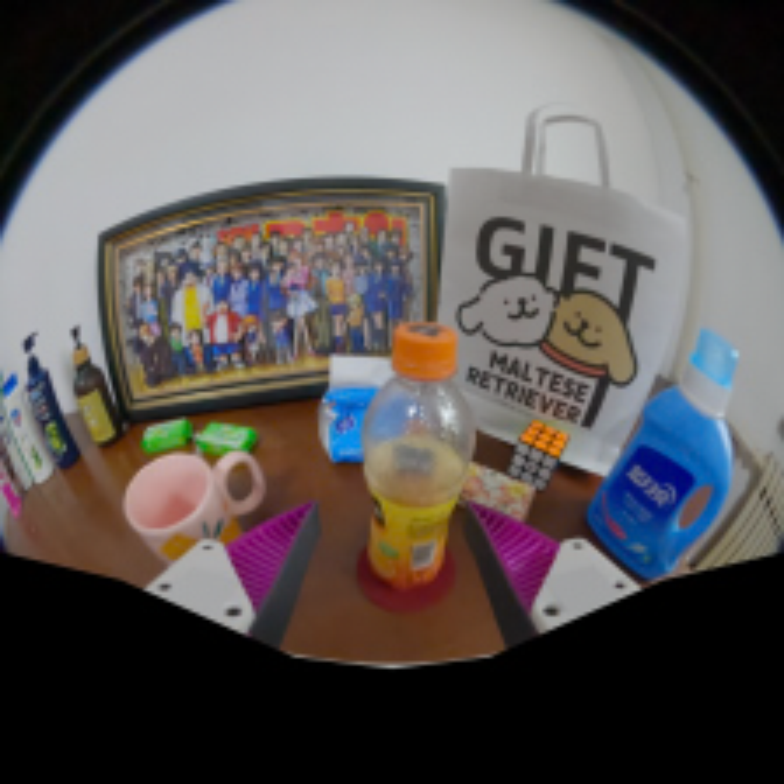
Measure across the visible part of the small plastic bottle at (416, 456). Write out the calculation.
Actual span ≈ 5.7 cm
Opposite edges: (366, 443), (467, 470)
Apparent span = √((467 - 366)² + (470 - 443)²) = 105 px
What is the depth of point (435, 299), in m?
0.50
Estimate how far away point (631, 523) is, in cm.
21.0
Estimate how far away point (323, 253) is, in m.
0.43
